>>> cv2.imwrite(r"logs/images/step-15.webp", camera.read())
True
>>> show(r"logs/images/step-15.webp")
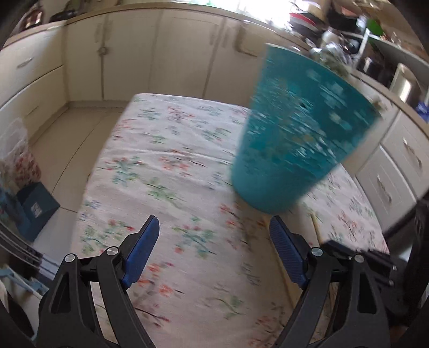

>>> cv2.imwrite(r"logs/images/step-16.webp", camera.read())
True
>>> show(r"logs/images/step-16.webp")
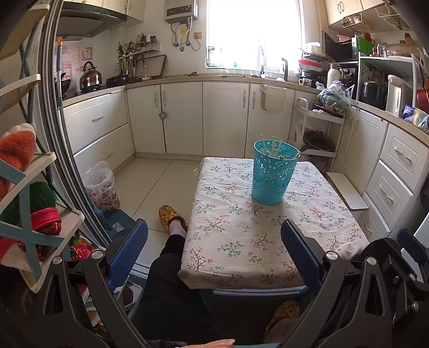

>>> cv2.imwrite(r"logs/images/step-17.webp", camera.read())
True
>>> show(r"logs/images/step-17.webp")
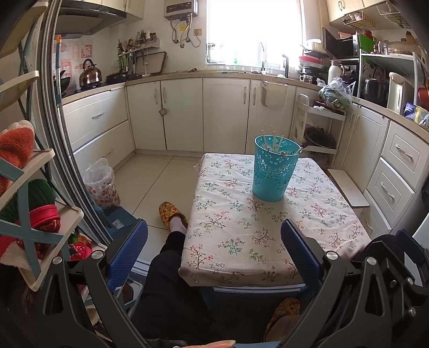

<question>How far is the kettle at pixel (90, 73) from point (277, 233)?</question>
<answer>172.7 centimetres</answer>
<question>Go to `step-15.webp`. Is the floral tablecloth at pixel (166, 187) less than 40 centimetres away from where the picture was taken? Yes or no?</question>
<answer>yes</answer>
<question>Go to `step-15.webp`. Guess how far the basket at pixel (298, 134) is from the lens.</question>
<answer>10.8 centimetres</answer>
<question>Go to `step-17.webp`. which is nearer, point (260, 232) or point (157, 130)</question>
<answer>point (260, 232)</answer>
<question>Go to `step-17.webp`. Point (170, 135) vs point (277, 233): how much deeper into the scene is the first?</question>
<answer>109.0 centimetres</answer>
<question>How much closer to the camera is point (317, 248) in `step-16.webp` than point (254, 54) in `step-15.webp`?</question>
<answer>64.1 centimetres</answer>
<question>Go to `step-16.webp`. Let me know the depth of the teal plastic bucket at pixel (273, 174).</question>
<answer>39.0 centimetres</answer>
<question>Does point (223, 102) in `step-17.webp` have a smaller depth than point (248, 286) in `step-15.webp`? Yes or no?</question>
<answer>no</answer>
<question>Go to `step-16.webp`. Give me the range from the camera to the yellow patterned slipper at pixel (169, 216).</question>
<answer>87.7 centimetres</answer>
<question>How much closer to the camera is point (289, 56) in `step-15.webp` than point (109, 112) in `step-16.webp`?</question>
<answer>102.6 centimetres</answer>
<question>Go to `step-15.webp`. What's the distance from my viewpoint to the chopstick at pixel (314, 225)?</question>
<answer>18.4 centimetres</answer>
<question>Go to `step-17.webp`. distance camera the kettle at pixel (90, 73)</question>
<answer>94.9 centimetres</answer>
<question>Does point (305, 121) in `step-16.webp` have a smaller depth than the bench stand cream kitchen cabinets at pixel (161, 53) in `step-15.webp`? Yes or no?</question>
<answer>no</answer>
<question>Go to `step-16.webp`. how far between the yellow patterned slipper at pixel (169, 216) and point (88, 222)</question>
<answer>46.0 centimetres</answer>
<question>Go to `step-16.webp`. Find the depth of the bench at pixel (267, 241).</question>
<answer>34.5 centimetres</answer>
